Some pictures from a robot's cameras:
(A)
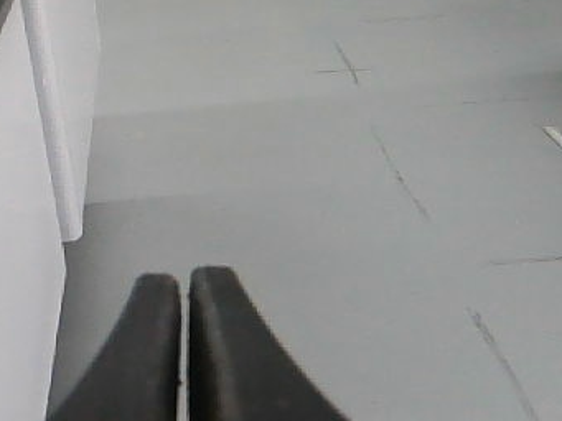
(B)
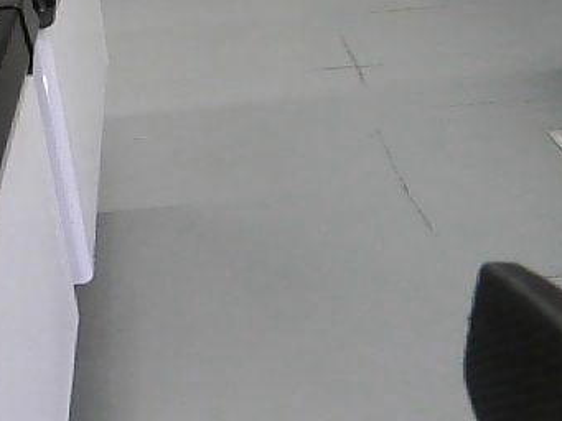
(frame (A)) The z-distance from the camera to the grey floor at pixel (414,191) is 1.92m.
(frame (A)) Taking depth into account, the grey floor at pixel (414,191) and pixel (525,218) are 0.24m apart.
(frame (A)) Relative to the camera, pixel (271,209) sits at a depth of 1.85m.
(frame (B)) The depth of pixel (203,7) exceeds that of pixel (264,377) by 1.42m.
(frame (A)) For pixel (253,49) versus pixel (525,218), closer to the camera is pixel (525,218).
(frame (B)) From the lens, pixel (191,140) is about 2.17m away.
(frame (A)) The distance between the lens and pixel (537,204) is 1.86m.
